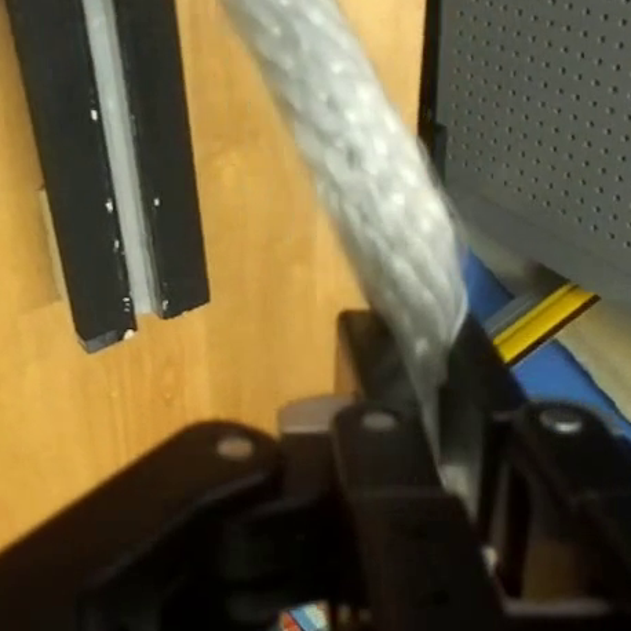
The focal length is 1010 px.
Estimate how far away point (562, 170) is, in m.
1.225
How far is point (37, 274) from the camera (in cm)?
50.8
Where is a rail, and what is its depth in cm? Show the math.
Pixel: (50, 48)
Edge pixels: (18, 63), (178, 31)
Size in the image = sqrt((178 - 18)**2 + (63 - 31)**2) = 163 px
True size ~ 6.8 cm
Depth = focal length * true size / size in the image = 1010 * 6.8 / 163 = 42.1 cm
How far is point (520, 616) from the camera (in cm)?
9.2
